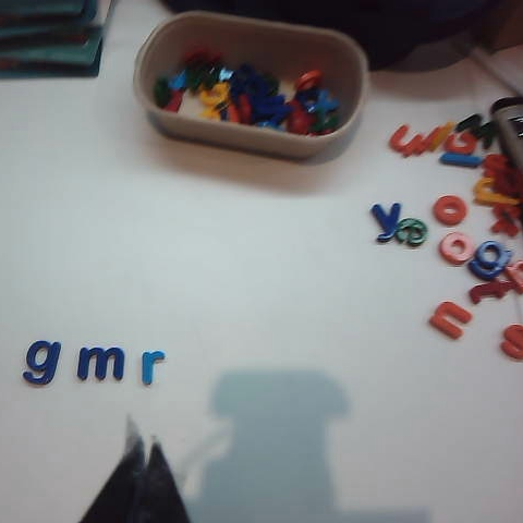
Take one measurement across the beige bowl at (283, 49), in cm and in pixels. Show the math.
Physical span ≈ 18.9 cm
Edges: (135, 66), (363, 101)
Span in the image = √((363 - 135)² + (101 - 66)²) = 231 px
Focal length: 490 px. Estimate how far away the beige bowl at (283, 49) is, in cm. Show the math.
Distance = focal length × physical span / span in the image = 490 × 18.9 / 231 = 40.1 cm
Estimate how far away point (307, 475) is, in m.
0.335
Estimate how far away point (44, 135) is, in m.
0.459
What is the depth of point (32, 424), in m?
0.360
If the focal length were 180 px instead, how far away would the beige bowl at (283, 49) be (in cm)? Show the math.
Distance = focal length × physical span / span in the image = 180 × 18.9 / 231 = 14.7 cm
